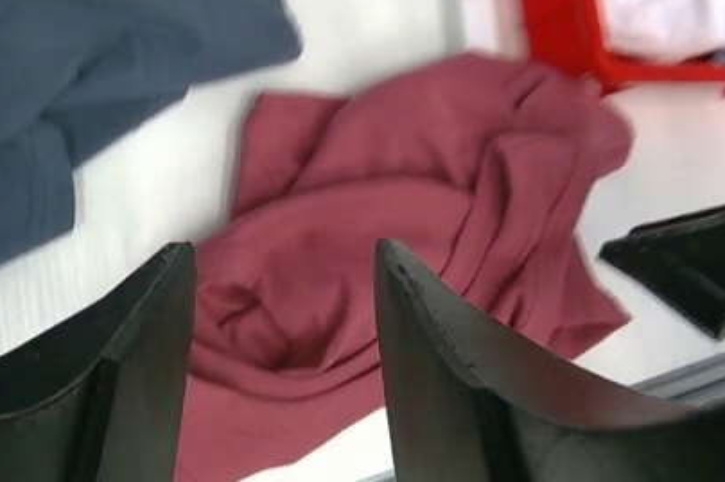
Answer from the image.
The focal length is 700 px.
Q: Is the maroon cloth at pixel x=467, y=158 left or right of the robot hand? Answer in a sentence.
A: The side of the gripper that the maroon cloth at pixel x=467, y=158 is on is the right.
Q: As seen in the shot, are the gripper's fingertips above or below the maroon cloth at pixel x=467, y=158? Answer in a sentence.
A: The gripper's fingertips appear below the maroon cloth at pixel x=467, y=158 in the shot.
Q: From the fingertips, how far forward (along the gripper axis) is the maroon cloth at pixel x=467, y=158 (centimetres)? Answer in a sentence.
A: The approach-axis offset between the TCP and the maroon cloth at pixel x=467, y=158 is 21.6 centimetres.
